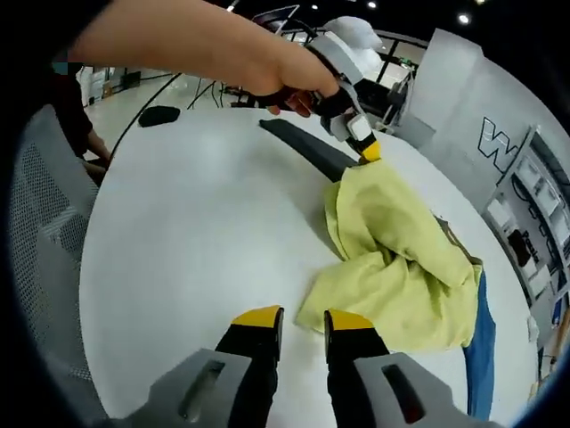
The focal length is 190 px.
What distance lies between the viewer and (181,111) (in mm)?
337

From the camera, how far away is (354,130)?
0.574 ft

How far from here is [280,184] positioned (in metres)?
0.23

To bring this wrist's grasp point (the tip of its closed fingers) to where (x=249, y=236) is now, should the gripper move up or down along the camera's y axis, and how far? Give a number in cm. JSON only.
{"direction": "up", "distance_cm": 4.3}

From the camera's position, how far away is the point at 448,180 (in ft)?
2.21

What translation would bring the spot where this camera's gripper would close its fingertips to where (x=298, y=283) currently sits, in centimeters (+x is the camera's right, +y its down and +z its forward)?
(-0.9, -0.7, 2.0)

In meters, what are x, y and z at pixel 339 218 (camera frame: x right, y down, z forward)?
(0.045, -0.005, 0.189)

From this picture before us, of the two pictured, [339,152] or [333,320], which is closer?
[333,320]

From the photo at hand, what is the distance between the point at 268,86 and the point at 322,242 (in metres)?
0.16

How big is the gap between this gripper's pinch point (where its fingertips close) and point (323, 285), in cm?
2.2

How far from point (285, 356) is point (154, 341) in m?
0.09

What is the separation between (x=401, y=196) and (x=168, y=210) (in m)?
0.24

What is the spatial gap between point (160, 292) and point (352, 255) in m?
0.17

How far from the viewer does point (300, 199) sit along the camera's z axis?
8.78 inches

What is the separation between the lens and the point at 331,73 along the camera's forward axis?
135 millimetres

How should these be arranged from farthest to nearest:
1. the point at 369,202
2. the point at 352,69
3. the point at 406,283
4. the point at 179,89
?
the point at 179,89 > the point at 369,202 > the point at 406,283 > the point at 352,69

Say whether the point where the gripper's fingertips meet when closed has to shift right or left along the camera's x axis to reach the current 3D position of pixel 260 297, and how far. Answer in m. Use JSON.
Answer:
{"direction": "left", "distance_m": 0.037}

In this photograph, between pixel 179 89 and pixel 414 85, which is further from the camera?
pixel 179 89

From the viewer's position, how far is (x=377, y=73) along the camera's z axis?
2439 millimetres

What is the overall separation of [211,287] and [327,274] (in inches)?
3.72

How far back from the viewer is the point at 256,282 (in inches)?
5.49

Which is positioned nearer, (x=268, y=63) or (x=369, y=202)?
(x=268, y=63)

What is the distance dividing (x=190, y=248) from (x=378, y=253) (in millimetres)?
174

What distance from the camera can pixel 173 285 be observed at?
0.375 feet

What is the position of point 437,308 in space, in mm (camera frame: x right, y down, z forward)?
(157, 94, 148)

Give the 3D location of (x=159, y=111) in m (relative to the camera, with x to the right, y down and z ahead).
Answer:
(-0.283, -0.235, 0.264)

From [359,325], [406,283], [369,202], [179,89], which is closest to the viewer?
[359,325]
